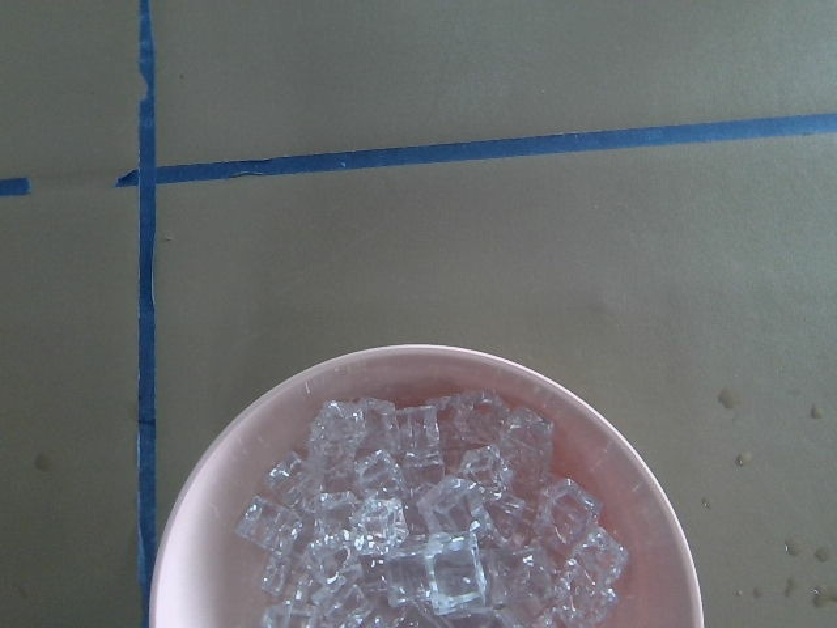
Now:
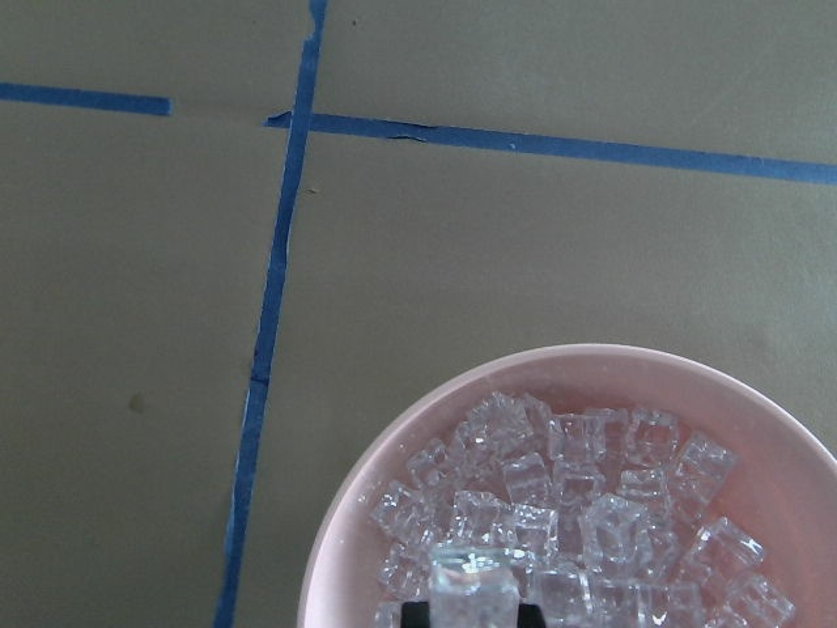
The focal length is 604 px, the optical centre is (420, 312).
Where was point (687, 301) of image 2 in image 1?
[524, 281]
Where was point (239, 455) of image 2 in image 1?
[140, 494]
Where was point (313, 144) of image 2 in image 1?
[162, 196]
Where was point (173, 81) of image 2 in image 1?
[28, 161]
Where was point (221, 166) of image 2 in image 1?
[83, 231]
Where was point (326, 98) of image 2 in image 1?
[167, 151]
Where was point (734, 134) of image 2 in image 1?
[545, 116]
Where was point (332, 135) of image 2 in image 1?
[178, 184]
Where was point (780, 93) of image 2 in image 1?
[583, 69]
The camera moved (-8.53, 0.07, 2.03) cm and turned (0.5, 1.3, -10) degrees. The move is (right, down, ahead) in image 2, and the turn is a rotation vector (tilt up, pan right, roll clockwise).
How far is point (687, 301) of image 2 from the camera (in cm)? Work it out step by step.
Match in image 1: (524, 281)
Lens distortion: small
With the camera's turn undone = (524, 281) rotated by (-0.5, -1.3, 10) degrees = (513, 304)
Shift in x = 513 - 687 = -174 px
Pixels from centre = 513 - 420 = 93 px
Depth = (focal length * move right - pixels from centre * move ahead) / shift = (604 * (-8.53) - 93 * 2.03) / (-174) = (-5152.12 - 188.79) / (-174) = -5340.91 / (-174) = 30.7 cm
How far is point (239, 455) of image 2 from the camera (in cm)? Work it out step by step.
Match in image 1: (140, 494)
Lens distortion: small
With the camera's turn undone = (140, 494) rotated by (-0.5, -1.3, 10) degrees = (94, 448)
Shift in x = 94 - 239 = -145 px
Pixels from centre = 94 - 420 = -326 px
Depth = (focal length * move right - pixels from centre * move ahead) / shift = (604 * (-8.53) - (-326) * 2.03) / (-145) = (-5152.12 - (-661.78)) / (-145) = -4490.34 / (-145) = 31.0 cm
